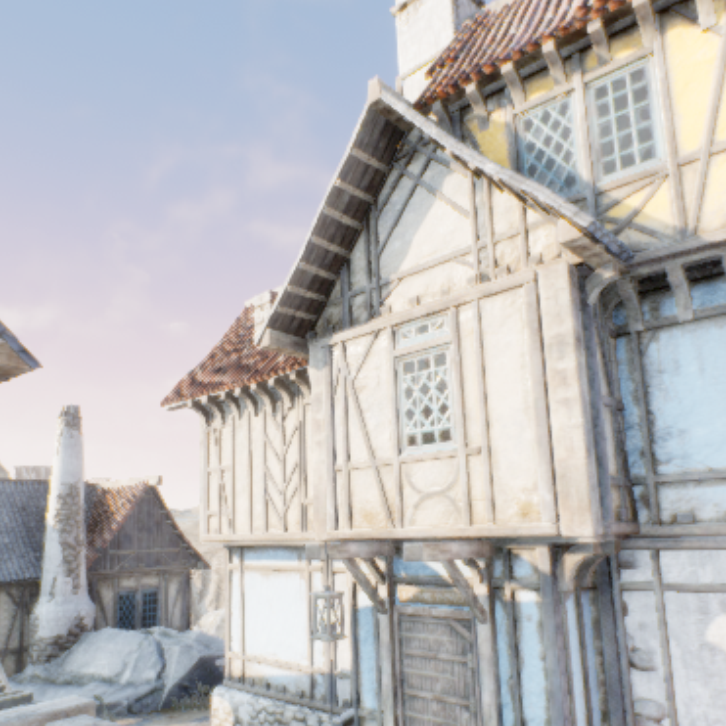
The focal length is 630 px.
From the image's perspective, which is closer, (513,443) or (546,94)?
(513,443)

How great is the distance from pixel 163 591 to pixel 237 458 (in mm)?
10233

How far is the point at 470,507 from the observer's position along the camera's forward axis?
24.5 feet

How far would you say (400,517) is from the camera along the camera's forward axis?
805 centimetres

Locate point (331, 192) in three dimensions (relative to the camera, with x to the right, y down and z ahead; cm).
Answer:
(-48, -234, 916)

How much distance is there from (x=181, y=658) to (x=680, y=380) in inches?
527

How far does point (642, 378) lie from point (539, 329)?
1455 mm

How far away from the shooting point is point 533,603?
6969mm

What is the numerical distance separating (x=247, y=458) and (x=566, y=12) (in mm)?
8658

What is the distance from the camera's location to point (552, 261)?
7.63m

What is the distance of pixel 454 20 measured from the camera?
39.3ft

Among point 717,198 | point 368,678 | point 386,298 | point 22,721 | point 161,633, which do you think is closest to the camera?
point 22,721

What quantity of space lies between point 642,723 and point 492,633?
6.16 ft

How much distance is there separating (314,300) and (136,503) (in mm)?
12505

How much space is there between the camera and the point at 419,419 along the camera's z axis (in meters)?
8.20

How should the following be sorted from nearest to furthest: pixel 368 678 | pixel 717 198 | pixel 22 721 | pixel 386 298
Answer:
pixel 22 721 < pixel 717 198 < pixel 368 678 < pixel 386 298

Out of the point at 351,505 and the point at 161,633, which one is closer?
the point at 351,505

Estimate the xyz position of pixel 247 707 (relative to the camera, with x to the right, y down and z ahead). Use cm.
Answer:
(-226, 675, 1140)

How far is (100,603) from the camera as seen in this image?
17.8 m

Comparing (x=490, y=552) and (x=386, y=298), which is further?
(x=386, y=298)

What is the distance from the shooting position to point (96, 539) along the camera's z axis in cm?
1836

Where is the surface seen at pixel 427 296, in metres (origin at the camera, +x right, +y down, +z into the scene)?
(0.84, -0.85, 8.76)

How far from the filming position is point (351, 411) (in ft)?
29.5
